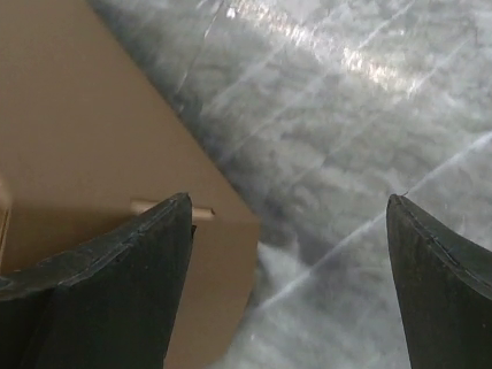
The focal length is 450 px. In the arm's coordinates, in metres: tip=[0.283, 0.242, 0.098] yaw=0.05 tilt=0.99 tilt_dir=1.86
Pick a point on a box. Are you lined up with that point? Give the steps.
Box: at (56, 143)
Where the gripper would land if it went straight down: (353, 197)
Gap right in the image ≈ -0.060 m
Gap up in the image ≈ 0.019 m
Image right, in the arm's axes = (cos(yaw), sin(yaw)) = (cos(0.05), sin(0.05)) = (0.999, 0.050)
Image up, in the arm's axes = (-sin(yaw), cos(yaw)) = (-0.050, 0.999)
Move = gap right × image right + gap up × image up = -0.060 × (0.999, 0.050) + 0.019 × (-0.050, 0.999) = (-0.061, 0.016) m
Target = tip + move = (0.283, 0.242) + (-0.061, 0.016) = (0.222, 0.258) m
Distance to move = √((-0.061)² + 0.016²) = 0.063 m
Lined up (within 0.02 m)? 0.063 ≥ 0.02, so no
